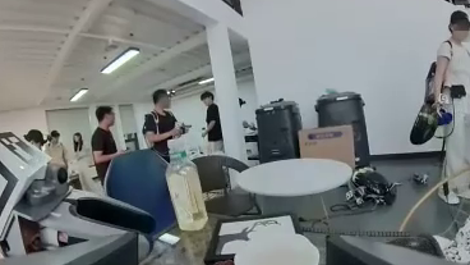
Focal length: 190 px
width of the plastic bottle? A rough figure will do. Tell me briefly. The plastic bottle measures 8 centimetres across.
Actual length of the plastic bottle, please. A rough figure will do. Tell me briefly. From one end to the other, the plastic bottle is roughly 23 centimetres.
